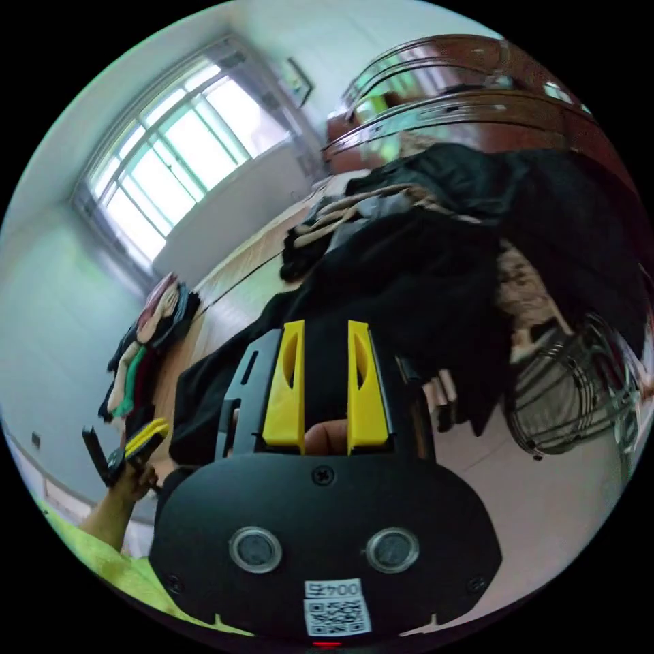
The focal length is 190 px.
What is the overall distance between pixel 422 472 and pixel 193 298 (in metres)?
1.520

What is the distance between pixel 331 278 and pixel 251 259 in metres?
0.955

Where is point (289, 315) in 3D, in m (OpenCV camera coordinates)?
(-0.092, -0.044, 0.428)

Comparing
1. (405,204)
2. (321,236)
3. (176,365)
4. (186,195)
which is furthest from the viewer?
(186,195)

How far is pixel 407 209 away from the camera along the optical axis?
1.166 ft

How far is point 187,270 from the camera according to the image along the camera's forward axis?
2.137m

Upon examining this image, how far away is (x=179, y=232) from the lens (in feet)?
6.065

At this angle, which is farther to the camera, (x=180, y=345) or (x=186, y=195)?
(x=186, y=195)

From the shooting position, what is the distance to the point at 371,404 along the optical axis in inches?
2.82

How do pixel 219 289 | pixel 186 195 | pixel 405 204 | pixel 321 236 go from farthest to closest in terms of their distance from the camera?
pixel 186 195, pixel 219 289, pixel 321 236, pixel 405 204

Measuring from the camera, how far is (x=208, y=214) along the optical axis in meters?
1.834

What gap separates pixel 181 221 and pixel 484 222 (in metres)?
2.983

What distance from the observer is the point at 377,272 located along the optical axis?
30.0cm

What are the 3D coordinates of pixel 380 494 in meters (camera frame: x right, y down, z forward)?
(0.014, 0.043, 0.040)

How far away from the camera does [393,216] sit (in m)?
0.285

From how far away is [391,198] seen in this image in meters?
0.381

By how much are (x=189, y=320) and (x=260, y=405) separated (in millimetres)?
1285

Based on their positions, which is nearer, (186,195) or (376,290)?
(376,290)

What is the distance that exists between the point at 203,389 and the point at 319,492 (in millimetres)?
492

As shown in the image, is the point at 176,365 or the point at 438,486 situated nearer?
the point at 438,486

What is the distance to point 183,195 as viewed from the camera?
1.662 meters

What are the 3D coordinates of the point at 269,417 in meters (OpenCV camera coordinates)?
(-0.023, 0.032, 0.067)

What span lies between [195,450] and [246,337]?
294mm
